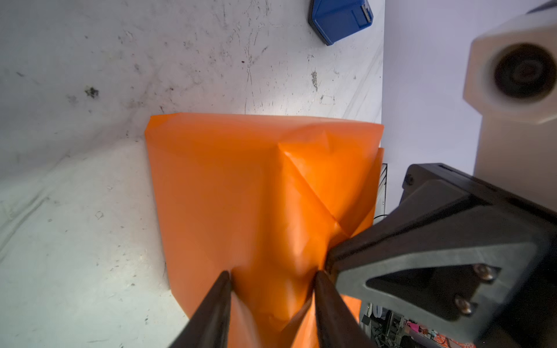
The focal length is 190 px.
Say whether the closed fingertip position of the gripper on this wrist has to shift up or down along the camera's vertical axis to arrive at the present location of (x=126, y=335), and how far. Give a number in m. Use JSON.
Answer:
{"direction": "down", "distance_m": 0.069}

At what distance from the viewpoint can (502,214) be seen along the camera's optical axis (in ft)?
0.291

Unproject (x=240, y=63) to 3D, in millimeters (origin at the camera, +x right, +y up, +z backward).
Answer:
(-33, 99, -193)

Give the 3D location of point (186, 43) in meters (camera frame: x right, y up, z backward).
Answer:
(-0.069, 0.095, -0.154)

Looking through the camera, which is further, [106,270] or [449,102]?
[449,102]

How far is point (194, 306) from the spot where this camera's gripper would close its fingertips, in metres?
0.078

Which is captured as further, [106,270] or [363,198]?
[106,270]

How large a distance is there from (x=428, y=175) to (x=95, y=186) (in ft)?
0.706

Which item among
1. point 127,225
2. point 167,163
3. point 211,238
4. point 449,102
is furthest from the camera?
point 449,102

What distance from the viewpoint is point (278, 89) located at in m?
0.238

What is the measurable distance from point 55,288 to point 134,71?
0.448 ft

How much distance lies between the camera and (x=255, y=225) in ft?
0.245

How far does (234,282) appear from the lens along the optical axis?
3.62 inches

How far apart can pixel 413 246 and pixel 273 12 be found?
0.240 m

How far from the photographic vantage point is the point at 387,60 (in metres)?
0.536

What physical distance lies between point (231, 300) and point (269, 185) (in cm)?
6.4

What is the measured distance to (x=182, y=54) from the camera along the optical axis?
153mm

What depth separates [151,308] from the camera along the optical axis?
16.5cm

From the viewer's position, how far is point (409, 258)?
8.7cm

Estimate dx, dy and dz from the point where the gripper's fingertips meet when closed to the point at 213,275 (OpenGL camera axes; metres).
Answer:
(-0.032, -0.002, -0.013)

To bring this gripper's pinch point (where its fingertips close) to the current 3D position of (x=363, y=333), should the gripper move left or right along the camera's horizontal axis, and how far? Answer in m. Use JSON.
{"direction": "right", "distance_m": 0.029}

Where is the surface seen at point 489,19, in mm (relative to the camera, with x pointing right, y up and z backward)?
(458, 301, -415)

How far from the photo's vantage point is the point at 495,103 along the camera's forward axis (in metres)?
0.087

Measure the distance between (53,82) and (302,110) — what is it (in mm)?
240

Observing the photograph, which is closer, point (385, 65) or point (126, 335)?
point (126, 335)

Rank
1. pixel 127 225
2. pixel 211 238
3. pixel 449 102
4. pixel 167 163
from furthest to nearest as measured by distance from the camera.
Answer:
pixel 449 102
pixel 127 225
pixel 167 163
pixel 211 238

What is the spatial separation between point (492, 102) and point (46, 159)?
0.227 m
